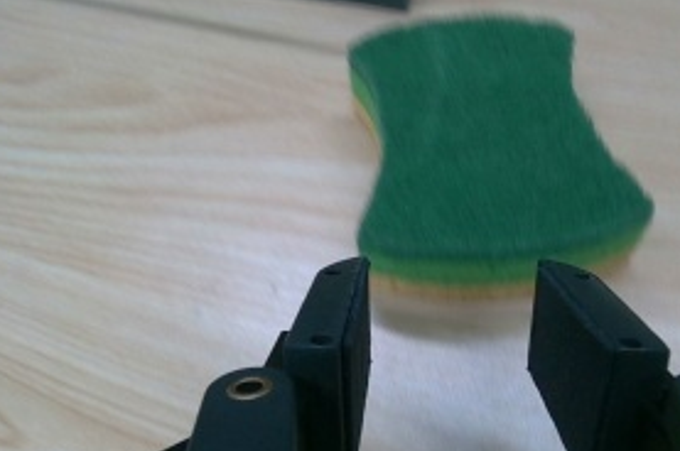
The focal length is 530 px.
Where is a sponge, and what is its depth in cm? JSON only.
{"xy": [492, 148], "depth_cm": 14.5}
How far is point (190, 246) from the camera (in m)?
0.166
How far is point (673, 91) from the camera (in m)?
0.197
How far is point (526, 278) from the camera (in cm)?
13.6
